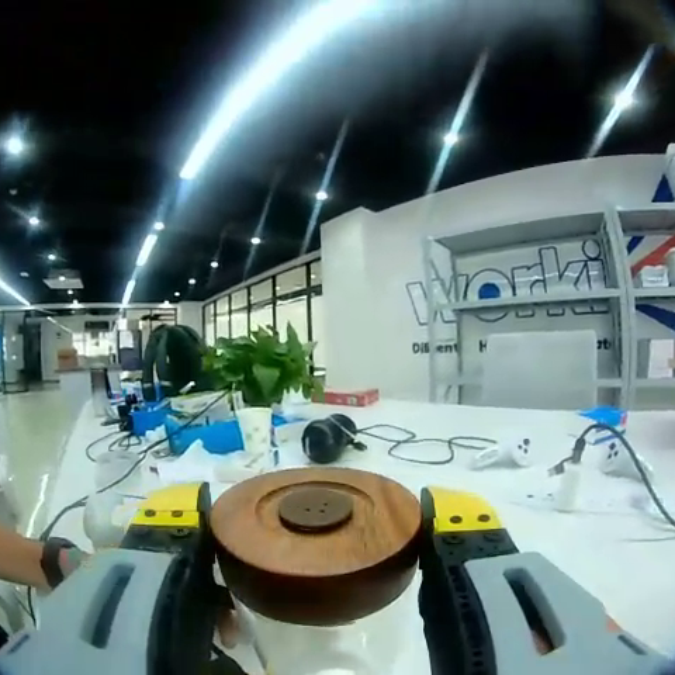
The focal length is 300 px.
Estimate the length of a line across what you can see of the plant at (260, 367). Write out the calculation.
Physical size ~ 28.5 cm
Opposite edges: (212, 378), (308, 357)
Apparent size = sqrt((308 - 212)**2 + (378 - 357)**2) = 98 px
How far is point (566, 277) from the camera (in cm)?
176.8
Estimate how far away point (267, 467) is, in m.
0.52
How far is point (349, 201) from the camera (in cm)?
318.7
